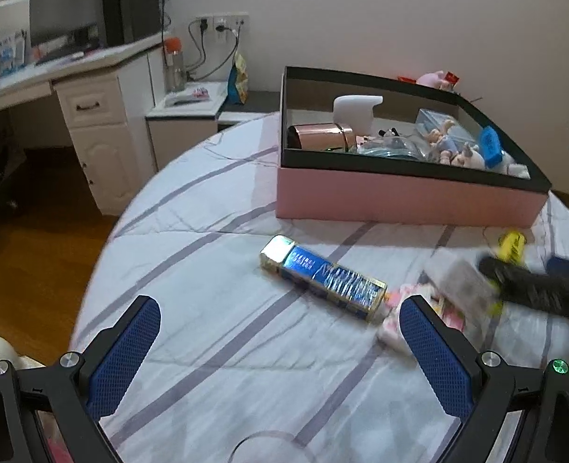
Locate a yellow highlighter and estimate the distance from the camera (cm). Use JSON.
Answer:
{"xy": [512, 246], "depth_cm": 19.4}

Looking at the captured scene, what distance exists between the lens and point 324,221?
22.3cm

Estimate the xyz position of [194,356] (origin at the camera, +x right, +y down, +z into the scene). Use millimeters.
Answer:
(-47, 67, 139)

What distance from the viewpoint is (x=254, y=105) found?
3.741 feet

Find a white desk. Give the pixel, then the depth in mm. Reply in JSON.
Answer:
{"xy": [87, 93], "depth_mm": 750}

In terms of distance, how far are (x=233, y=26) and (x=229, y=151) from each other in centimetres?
114.7

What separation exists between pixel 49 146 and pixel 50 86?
1176mm

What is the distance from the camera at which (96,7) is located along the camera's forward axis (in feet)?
2.216

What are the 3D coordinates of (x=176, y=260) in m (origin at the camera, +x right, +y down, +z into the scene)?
(-0.071, 0.020, 0.182)

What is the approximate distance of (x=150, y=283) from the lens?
6.60 inches

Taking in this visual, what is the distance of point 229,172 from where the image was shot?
25.6 centimetres

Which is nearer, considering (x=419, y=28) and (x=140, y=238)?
(x=140, y=238)

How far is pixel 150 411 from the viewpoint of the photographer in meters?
0.114

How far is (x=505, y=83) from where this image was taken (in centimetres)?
111.6

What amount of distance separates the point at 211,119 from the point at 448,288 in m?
1.035

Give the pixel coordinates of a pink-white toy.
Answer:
(396, 328)

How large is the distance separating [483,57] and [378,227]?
1.561 meters

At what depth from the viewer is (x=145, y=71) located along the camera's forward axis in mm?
908

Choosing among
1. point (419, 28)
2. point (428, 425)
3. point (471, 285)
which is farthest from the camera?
point (419, 28)

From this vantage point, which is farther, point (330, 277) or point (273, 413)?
point (330, 277)

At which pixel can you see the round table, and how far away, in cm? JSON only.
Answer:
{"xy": [237, 374], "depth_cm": 13.5}
